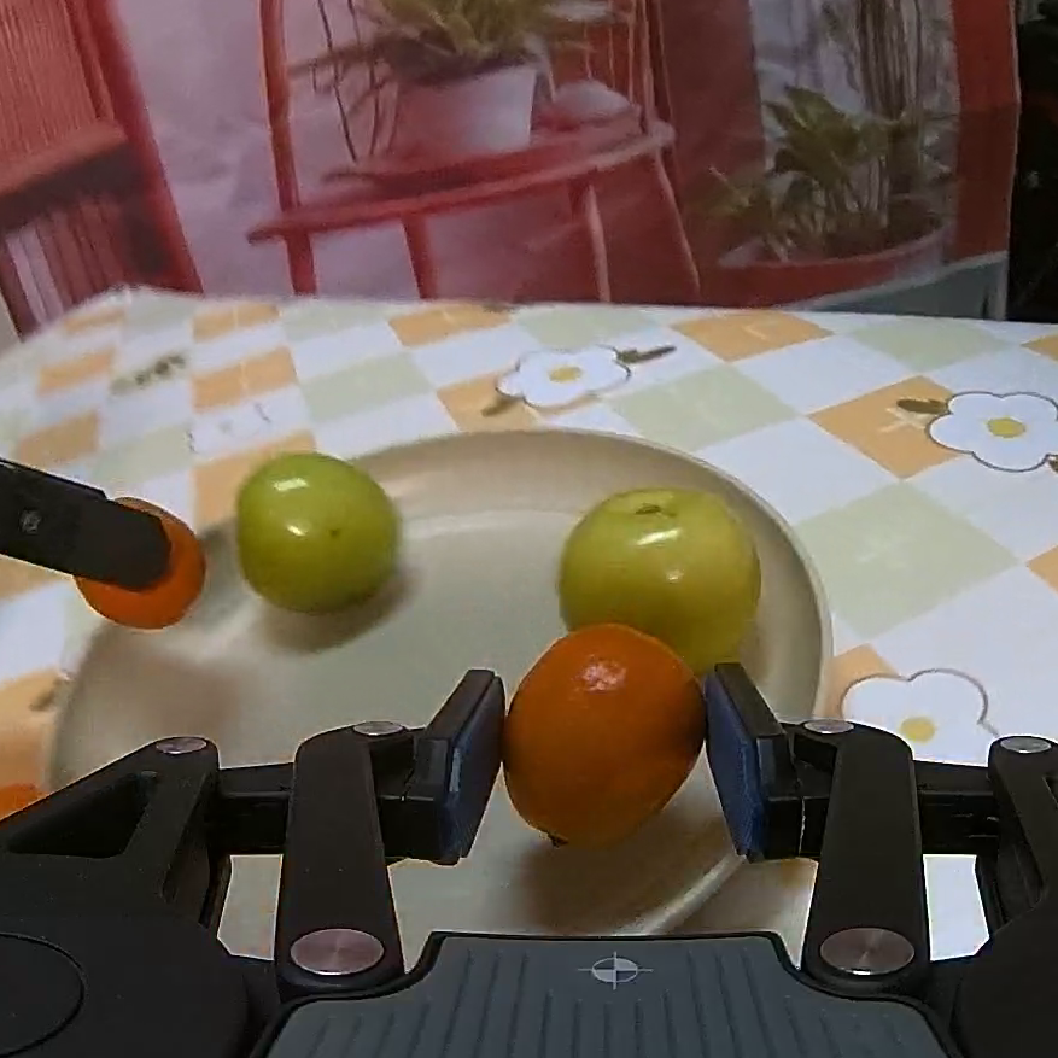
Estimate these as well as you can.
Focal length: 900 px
The breadth of the orange seen at (608, 714) is about 3.0cm.
The orange seen at (608, 714) lies at roughly 13.3cm from the camera.
The beige plate has a depth from the camera of 23.7cm.
Measured point to point, the orange seen at (608, 714) and the beige plate seen at (246, 676) are 14.8cm apart.
